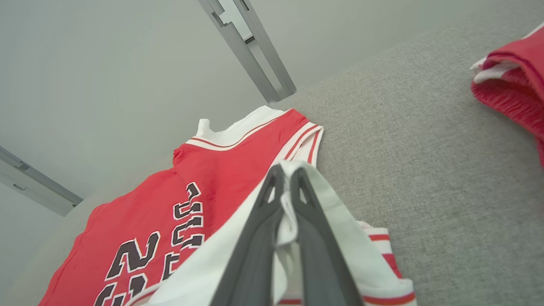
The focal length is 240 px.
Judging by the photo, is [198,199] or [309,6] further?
[309,6]

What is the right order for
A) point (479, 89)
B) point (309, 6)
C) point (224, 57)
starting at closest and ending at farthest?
point (479, 89) < point (309, 6) < point (224, 57)

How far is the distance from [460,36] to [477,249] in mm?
244

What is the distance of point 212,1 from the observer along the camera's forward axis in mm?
540

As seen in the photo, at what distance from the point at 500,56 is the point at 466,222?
0.099 metres

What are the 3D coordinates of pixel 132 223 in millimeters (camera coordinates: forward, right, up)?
(313, -181, -92)

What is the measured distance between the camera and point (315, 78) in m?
0.640

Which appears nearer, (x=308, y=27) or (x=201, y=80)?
(x=308, y=27)

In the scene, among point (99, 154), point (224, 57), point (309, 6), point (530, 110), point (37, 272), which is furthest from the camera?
point (99, 154)

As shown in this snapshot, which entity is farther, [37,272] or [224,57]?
[224,57]

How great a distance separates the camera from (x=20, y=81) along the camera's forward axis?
2.282 feet

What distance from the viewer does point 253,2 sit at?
1.753 feet

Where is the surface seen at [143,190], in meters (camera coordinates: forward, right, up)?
(0.359, -0.190, -0.056)

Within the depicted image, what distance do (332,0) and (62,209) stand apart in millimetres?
1222

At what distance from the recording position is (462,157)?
15.1cm

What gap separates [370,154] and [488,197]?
0.079 m

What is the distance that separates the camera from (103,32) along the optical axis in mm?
594

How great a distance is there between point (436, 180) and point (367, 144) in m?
0.062

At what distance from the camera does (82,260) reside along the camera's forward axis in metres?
0.323

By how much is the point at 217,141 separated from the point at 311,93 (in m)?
0.146

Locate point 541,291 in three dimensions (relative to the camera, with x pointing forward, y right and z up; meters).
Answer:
(0.094, 0.118, -0.061)

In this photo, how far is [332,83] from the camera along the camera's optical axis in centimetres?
32.6

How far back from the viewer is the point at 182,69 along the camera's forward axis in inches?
25.62
